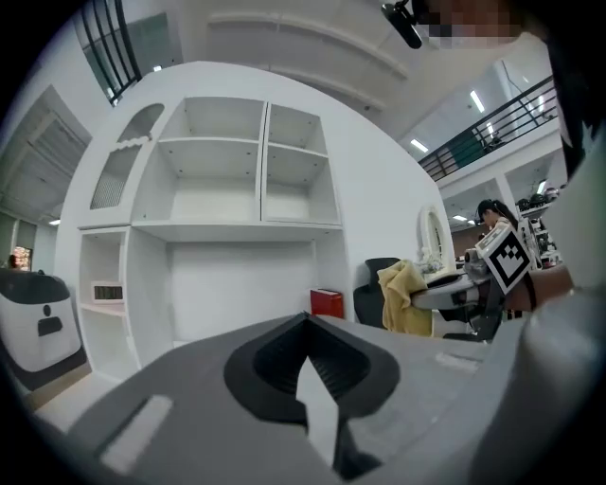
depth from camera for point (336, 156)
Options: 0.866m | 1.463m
0.866m
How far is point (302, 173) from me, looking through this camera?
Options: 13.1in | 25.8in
25.8in
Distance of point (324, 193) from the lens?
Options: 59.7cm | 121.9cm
59.7cm
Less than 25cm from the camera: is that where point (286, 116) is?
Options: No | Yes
No
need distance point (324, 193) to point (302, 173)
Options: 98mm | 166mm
166mm
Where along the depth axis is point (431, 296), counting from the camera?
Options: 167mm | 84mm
167mm
